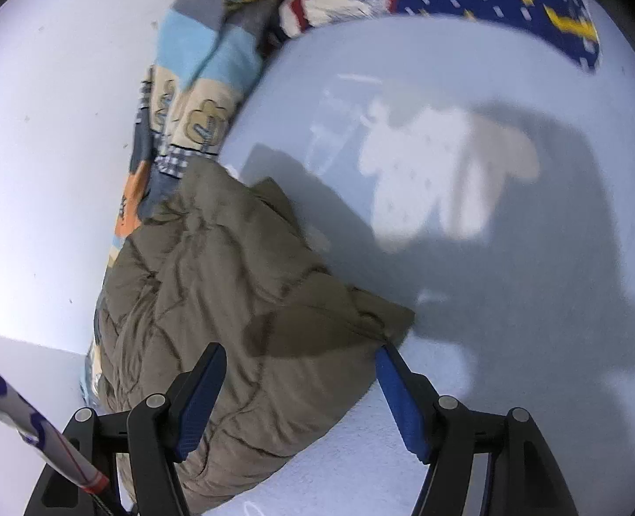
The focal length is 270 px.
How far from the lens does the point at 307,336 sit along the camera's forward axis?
0.394 ft

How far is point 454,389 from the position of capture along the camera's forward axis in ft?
0.383

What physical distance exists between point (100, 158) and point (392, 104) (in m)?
0.943

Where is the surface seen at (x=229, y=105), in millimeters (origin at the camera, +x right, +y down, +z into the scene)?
(-152, -276, 410)

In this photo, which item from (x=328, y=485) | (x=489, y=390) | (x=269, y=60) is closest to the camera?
(x=489, y=390)

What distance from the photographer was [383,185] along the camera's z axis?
184mm

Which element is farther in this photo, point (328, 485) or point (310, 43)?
point (310, 43)

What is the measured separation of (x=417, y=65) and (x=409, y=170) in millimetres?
123

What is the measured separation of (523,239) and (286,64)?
450 mm

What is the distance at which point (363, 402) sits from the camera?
15.0 cm

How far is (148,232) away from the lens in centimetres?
25.9

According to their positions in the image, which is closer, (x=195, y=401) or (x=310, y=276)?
(x=195, y=401)

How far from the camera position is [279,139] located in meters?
0.307

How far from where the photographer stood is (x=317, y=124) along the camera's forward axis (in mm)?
261

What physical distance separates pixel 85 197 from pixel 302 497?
105.8cm

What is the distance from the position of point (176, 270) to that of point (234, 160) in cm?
25.8

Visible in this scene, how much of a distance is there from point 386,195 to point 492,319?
108mm

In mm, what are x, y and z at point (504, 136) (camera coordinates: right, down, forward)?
(120, -79, 128)

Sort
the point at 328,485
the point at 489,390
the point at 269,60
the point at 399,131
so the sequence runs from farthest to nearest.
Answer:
1. the point at 269,60
2. the point at 399,131
3. the point at 328,485
4. the point at 489,390

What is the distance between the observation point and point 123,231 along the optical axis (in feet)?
1.677

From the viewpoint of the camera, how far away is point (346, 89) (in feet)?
0.809

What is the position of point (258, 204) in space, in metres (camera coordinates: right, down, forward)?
(-0.039, -0.036, 0.176)
